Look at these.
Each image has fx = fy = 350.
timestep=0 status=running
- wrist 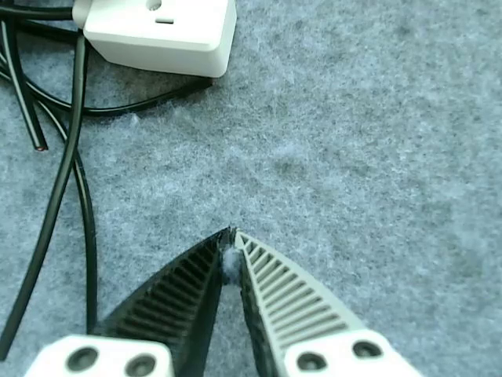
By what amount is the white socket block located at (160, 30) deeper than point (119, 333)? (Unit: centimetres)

Estimated 4.7 centimeters.

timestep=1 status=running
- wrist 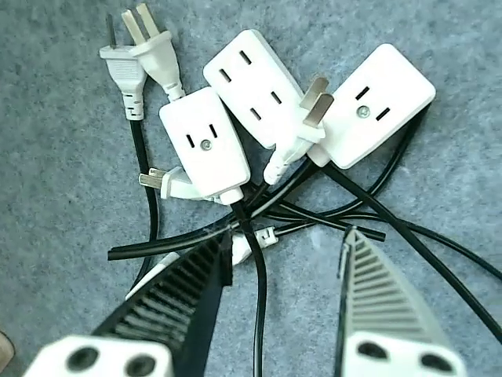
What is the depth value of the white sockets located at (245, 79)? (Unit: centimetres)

Maybe 16.7 centimeters.

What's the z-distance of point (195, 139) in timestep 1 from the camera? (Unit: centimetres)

Estimated at 18.0 centimeters.

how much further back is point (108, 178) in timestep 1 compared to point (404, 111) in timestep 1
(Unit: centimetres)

About 7.7 centimeters further away.

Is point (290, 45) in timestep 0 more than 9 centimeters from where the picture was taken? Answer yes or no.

Yes.

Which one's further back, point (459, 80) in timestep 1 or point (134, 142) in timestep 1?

Probably point (134, 142) in timestep 1.

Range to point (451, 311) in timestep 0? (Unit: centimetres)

Roughly 14.6 centimeters from the viewpoint.

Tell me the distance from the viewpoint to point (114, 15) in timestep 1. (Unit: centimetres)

19.2 centimeters.

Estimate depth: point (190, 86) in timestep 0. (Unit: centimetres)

Estimated at 15.9 centimeters.

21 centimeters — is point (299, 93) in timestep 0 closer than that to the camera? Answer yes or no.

Yes.

